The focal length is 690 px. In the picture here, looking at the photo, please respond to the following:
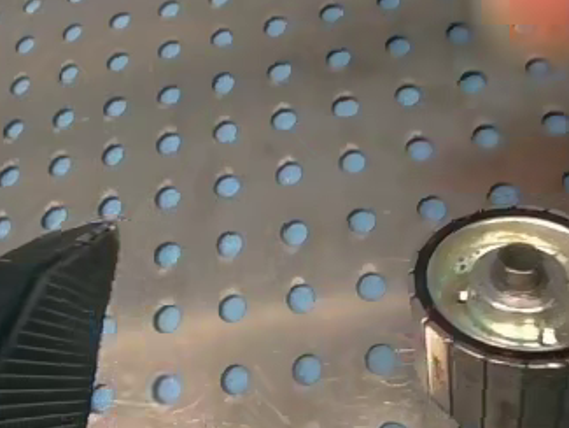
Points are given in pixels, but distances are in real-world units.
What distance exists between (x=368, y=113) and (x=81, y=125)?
0.084 m

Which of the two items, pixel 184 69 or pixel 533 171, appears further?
pixel 184 69

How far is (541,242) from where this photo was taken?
0.125 metres

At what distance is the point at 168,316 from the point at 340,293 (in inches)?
1.64

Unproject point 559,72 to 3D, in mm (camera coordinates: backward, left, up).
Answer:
(-173, -69, 36)

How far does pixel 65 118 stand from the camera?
206 mm

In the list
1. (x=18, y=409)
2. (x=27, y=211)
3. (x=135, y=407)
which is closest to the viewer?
(x=18, y=409)

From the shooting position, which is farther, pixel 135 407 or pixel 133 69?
pixel 133 69

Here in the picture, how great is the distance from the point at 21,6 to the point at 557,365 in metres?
0.203

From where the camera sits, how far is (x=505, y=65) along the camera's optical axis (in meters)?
0.177

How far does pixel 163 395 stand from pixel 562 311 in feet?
0.294

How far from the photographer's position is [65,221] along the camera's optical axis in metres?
0.187

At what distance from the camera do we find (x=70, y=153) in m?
0.198

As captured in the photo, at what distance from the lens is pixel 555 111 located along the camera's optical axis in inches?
6.63

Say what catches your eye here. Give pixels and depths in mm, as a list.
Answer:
- roller [517,323]: 115 mm

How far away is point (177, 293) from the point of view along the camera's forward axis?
6.73 inches

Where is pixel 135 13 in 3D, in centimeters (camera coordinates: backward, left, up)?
(-21.7, 4.7, 6.4)

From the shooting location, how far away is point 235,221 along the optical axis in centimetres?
17.6
